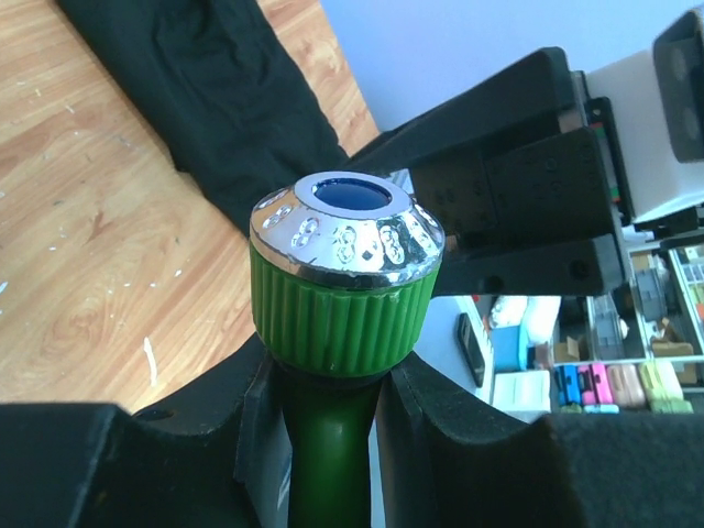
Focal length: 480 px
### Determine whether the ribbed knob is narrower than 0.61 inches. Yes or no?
no

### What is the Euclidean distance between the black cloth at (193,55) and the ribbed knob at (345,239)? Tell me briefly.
About 15.0 inches apart.

